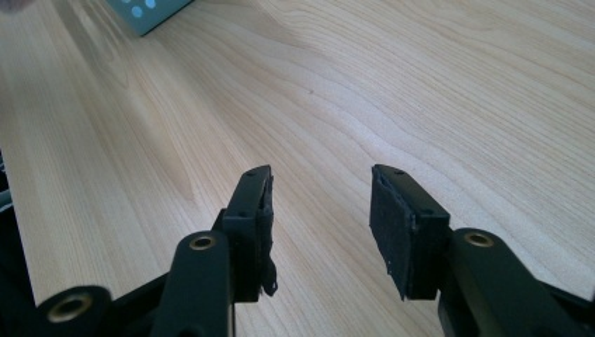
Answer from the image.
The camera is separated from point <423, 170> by 18 cm.
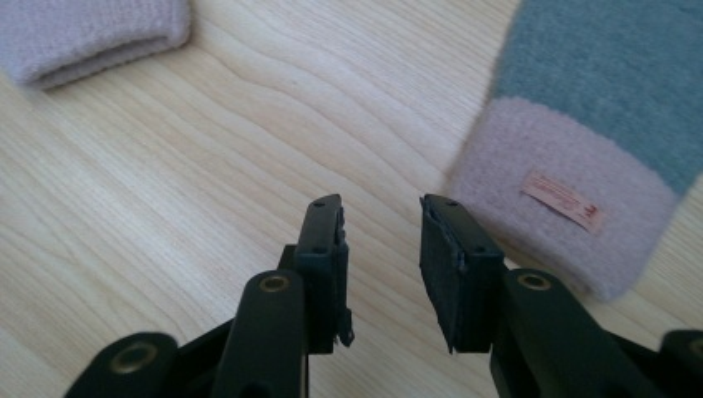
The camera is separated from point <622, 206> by 13 cm.
